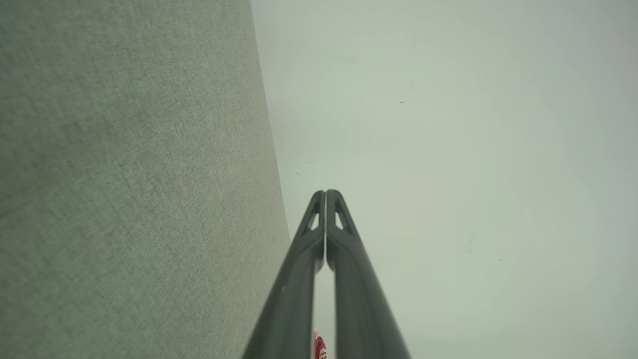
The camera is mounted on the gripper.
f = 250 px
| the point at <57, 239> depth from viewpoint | 11.0 centimetres. |
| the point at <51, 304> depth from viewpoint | 10.7 centimetres. |
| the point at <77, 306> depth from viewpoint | 11.6 centimetres. |
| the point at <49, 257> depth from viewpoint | 10.7 centimetres. |
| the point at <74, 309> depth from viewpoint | 11.5 centimetres. |
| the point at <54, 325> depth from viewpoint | 10.7 centimetres. |
